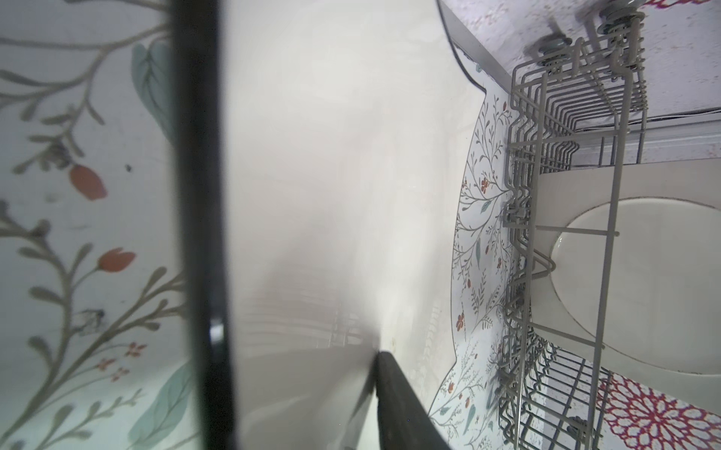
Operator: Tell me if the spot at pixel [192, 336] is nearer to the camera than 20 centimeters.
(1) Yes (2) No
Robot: 1
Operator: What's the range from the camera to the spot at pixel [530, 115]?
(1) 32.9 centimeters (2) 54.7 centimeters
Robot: 1
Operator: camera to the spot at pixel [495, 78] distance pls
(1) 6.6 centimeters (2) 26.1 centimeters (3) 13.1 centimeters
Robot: 2
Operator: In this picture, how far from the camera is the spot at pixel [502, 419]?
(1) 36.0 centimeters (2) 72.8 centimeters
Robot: 1
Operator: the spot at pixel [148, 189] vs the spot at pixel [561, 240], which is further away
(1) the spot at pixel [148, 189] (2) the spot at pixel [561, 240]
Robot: 2
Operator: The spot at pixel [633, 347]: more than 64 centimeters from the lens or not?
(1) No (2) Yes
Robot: 1
